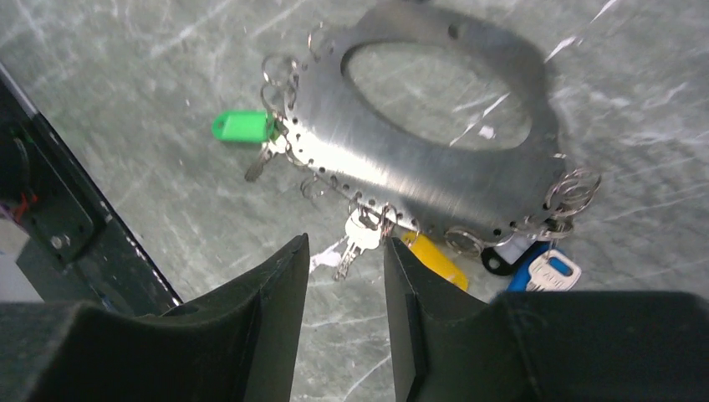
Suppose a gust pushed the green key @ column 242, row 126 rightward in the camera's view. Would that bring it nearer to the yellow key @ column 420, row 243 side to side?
yes

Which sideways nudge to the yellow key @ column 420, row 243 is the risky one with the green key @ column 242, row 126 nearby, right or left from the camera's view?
left

